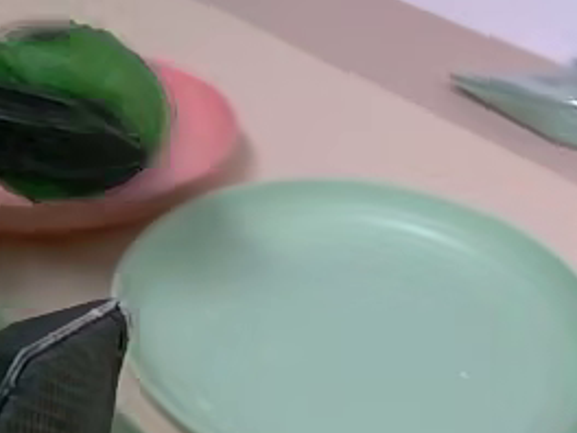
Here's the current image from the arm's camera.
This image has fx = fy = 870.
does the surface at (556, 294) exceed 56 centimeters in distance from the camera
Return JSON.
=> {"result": false}
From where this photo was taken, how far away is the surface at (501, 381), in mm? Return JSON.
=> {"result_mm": 317}
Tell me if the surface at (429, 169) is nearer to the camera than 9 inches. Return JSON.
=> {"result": false}
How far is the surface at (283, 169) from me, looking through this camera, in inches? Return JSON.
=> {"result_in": 18.2}
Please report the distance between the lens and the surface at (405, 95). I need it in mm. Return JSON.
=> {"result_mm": 583}
